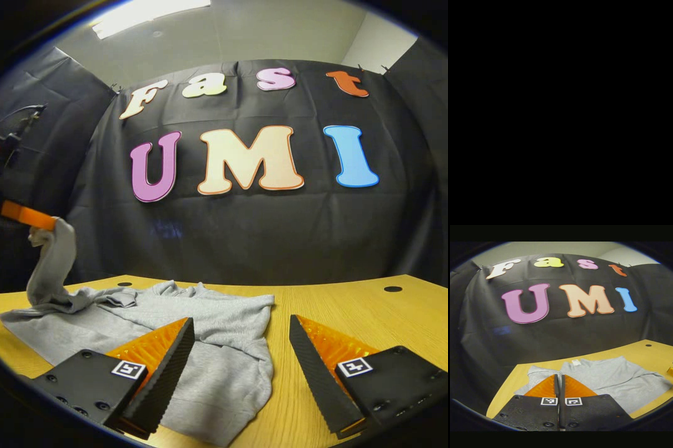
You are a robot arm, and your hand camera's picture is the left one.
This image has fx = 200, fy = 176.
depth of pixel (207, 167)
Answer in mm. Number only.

701

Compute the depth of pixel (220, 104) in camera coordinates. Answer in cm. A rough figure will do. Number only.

73

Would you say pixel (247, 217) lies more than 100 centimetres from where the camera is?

no

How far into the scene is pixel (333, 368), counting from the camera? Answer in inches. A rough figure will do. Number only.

2

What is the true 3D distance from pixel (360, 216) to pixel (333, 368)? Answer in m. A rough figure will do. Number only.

0.64

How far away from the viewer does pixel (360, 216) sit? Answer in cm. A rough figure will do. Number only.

55

